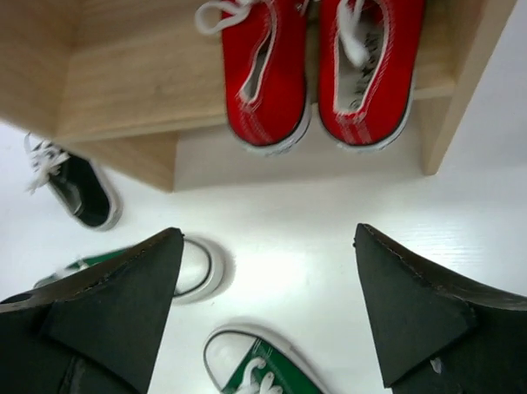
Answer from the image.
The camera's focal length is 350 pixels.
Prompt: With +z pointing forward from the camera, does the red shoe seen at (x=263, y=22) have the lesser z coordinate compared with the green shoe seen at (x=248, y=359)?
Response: yes

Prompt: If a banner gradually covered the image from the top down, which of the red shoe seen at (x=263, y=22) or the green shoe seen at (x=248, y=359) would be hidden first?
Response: the red shoe

